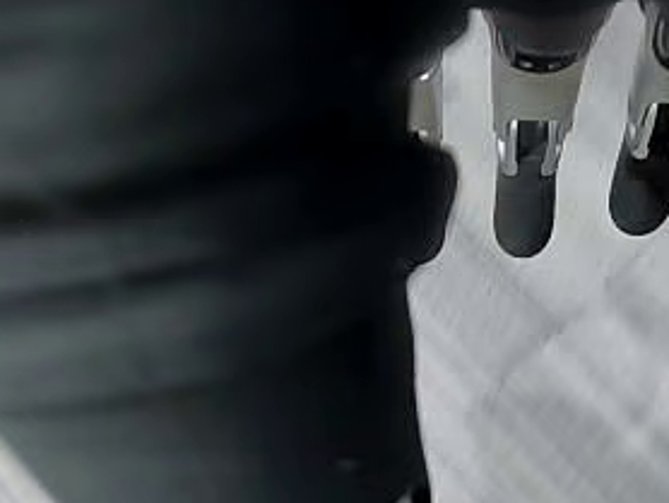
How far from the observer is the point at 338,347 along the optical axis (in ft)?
0.217

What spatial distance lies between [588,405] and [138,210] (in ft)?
1.732

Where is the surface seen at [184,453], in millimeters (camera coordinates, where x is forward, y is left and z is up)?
(67, 13, -18)

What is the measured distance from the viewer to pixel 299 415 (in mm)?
67

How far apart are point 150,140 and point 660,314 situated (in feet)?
1.718

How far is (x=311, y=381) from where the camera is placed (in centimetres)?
6.6

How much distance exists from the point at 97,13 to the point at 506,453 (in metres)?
0.555

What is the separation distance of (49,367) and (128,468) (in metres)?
0.012

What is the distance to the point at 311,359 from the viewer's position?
65 millimetres

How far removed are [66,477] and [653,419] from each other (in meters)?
0.514

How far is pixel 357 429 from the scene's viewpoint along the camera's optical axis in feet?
0.230

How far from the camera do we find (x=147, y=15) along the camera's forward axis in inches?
2.05

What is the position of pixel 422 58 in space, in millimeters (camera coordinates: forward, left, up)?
(66, -8, 17)

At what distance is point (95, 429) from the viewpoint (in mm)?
68

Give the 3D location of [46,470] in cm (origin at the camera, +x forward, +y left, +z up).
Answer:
(7.3, 2.7, -2.1)

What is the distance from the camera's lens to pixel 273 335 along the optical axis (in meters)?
0.063

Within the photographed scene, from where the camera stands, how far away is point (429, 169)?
6.9cm
